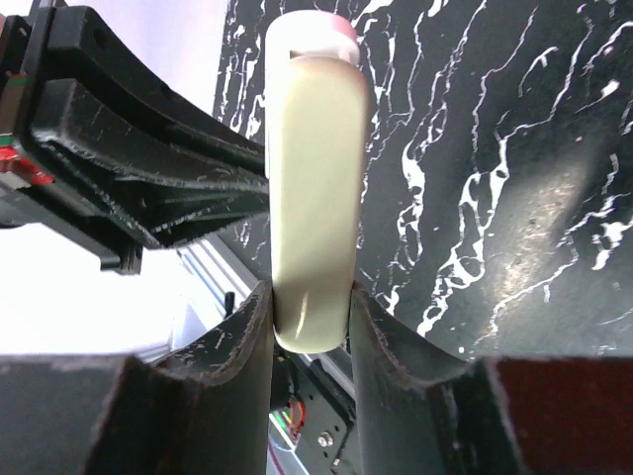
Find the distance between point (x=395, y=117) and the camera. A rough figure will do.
Depth: 29 cm.
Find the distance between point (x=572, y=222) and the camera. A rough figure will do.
Depth: 21 cm.
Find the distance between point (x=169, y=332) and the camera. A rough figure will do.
Depth: 70 cm.
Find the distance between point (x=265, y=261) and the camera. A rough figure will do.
Depth: 44 cm.
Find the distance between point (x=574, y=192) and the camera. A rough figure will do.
Depth: 21 cm.
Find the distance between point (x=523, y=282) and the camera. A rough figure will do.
Depth: 23 cm.
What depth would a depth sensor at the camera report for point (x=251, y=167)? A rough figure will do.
Point (x=251, y=167) sits about 19 cm away.
